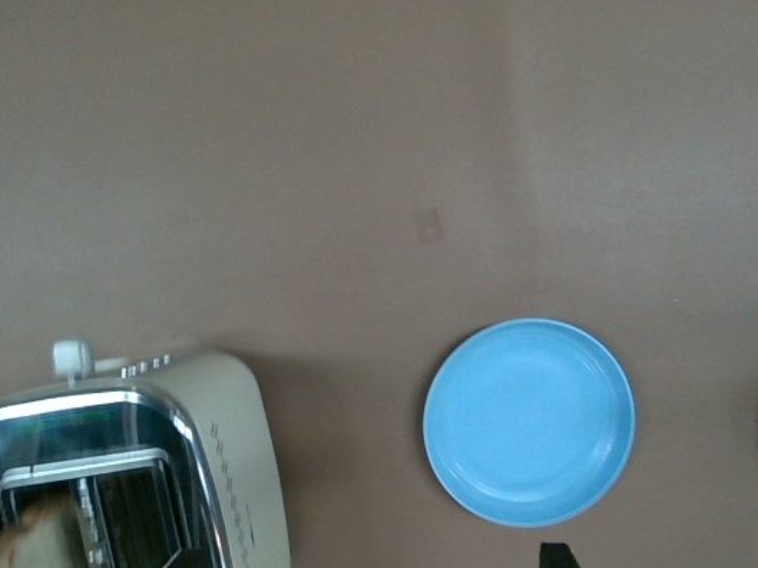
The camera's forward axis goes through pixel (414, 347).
**In the camera frame (x right, y down, z forward), what are the coordinates of the toaster if the origin is placed at the point where the gripper's fingertips meet? Use centimetres.**
(-15.0, -0.3, 17.9)

